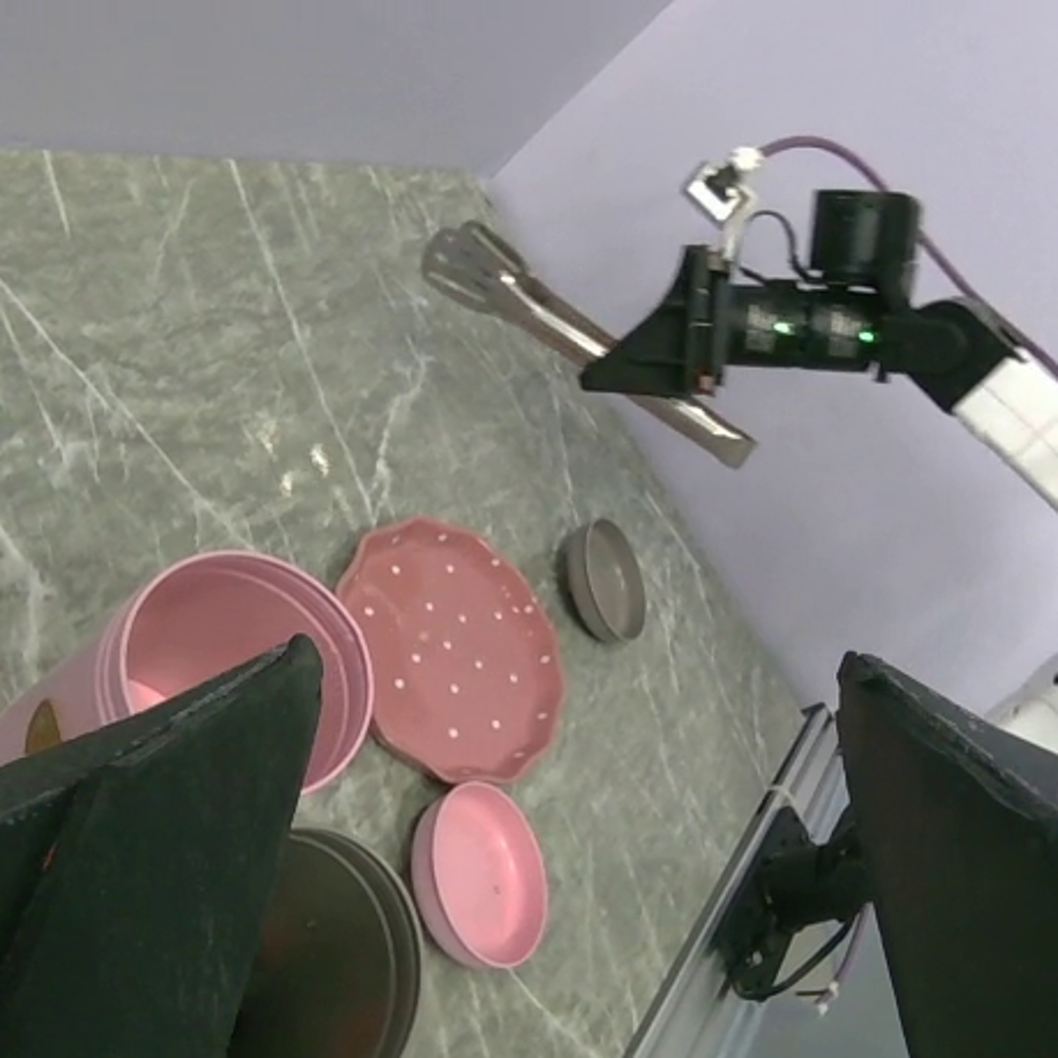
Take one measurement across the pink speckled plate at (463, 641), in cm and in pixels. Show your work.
Real size ≈ 19.5 cm
Edge pixels: (420, 517), (492, 782)
Size in pixels = sqrt((492 - 420)^2 + (782 - 517)^2) = 275 px
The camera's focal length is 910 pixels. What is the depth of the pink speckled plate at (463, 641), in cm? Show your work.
Distance = focal length * real size / size in pixels = 910 * 19.5 / 275 = 64.5 cm
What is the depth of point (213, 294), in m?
0.623
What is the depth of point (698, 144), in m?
0.909
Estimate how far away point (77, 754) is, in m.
0.096
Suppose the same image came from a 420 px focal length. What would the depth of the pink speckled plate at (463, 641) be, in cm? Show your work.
Distance = focal length * real size / size in pixels = 420 * 19.5 / 275 = 29.8 cm
